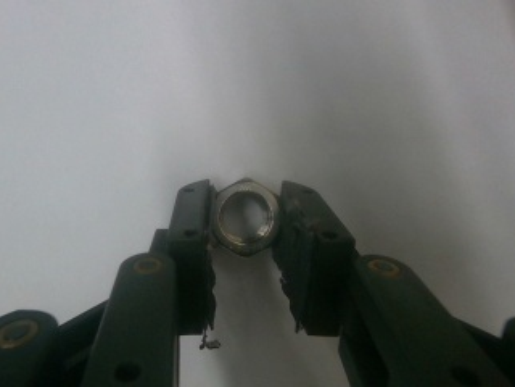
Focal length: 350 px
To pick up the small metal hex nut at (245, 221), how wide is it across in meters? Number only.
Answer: 0.019
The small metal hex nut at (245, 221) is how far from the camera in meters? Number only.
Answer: 0.096
